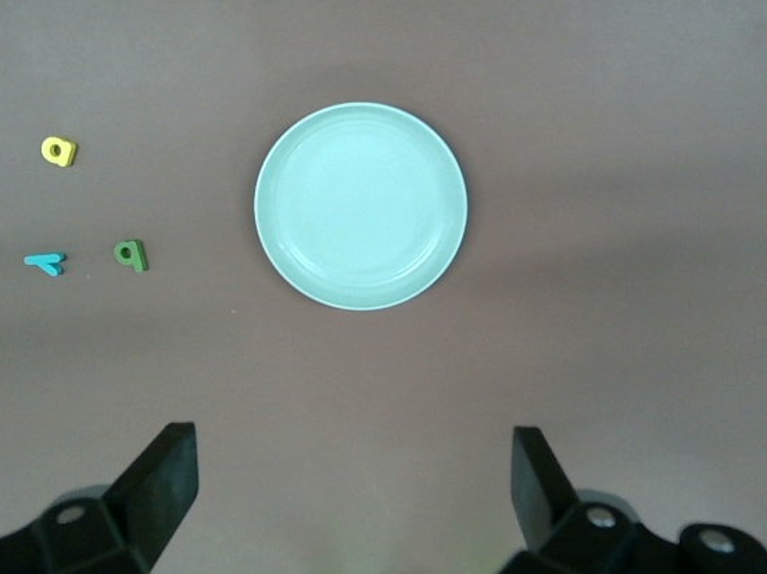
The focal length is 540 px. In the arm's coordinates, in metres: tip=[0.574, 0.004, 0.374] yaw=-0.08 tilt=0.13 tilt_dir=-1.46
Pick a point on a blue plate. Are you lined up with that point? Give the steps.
Blue plate: at (361, 200)
Spot straight below the gripper: (370, 214)
Offset right in the image ≈ -0.008 m
Offset up in the image ≈ 0.014 m
Image right, in the arm's axes = (cos(yaw), sin(yaw)) = (cos(-0.08), sin(-0.08)) = (0.997, -0.080)
Image up, in the arm's axes = (-sin(yaw), cos(yaw)) = (0.080, 0.997)
Move = offset right × image right + offset up × image up = -0.008 × (0.997, -0.080) + 0.014 × (0.080, 0.997) = (-0.007, 0.015) m
Goal = tip + move = (0.574, 0.004) + (-0.007, 0.015) = (0.567, 0.019) m
Distance to move = √((-0.007)² + 0.015²) = 0.017 m
Lined up (within 0.02 m)? 0.017 < 0.02, so yes
